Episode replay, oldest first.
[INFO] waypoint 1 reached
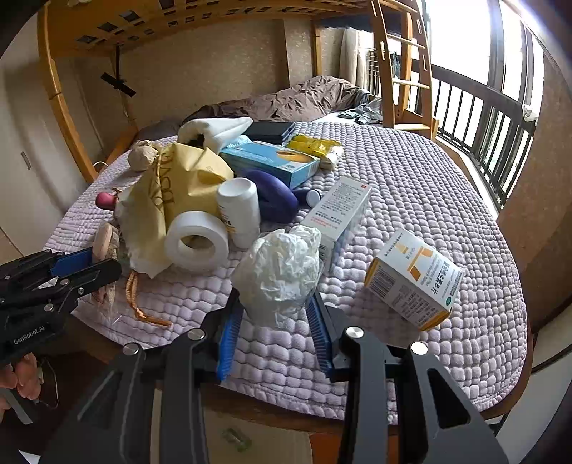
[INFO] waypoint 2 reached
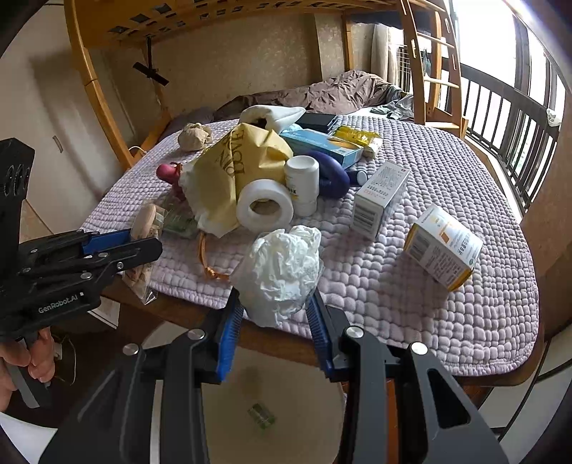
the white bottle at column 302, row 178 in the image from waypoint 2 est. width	2.9 cm
